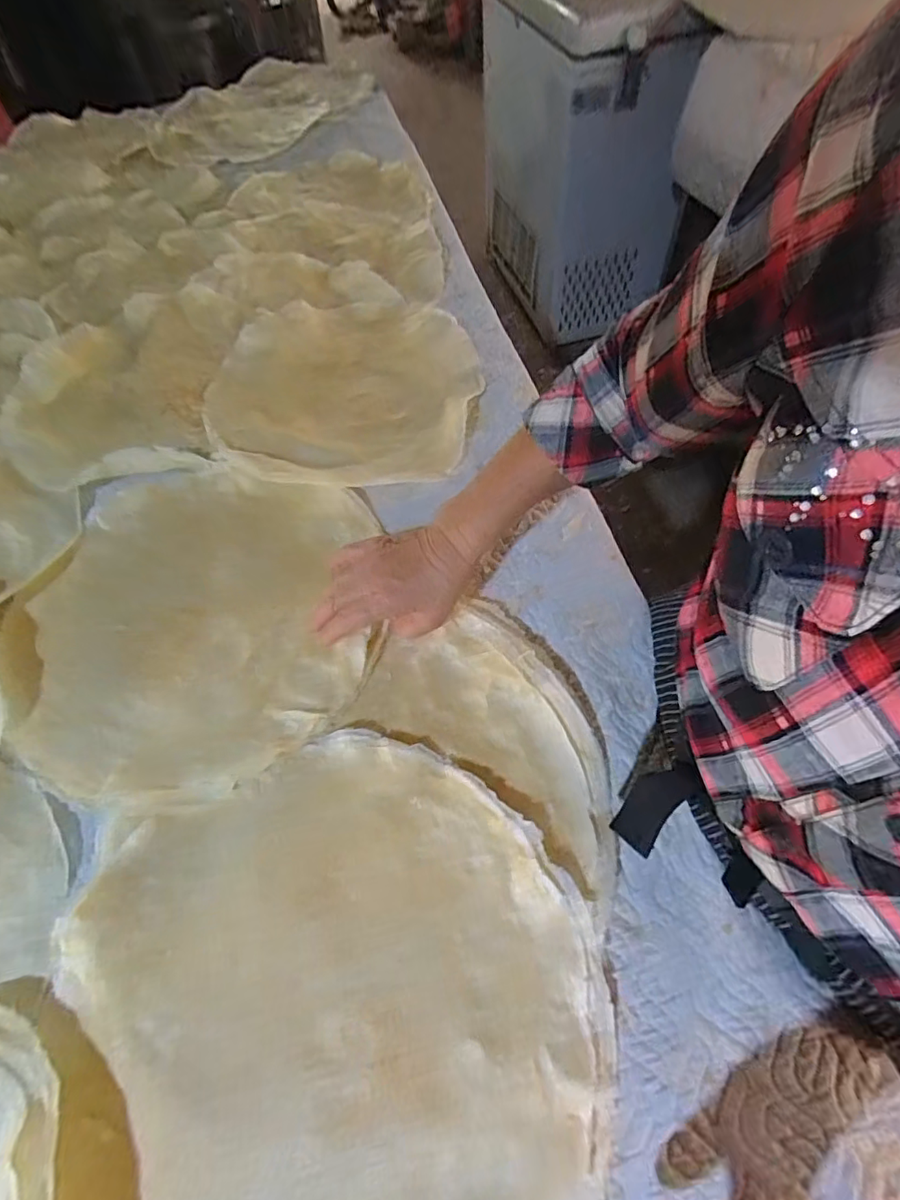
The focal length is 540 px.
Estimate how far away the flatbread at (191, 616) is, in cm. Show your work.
Endpoints: (35, 639), (366, 639)
Actual size: about 30.9 cm
Size in pixels = 366 - 35 = 331 px
Depth = focal length * actual size / size in pixels = 540 * 30.9 / 331 = 50.4 cm
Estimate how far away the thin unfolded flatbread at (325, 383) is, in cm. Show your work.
Endpoints: (205, 394), (481, 394)
Actual size: about 34.2 cm
Size in pixels = 481 - 205 = 276 px
Depth = focal length * actual size / size in pixels = 540 * 34.2 / 276 = 66.9 cm
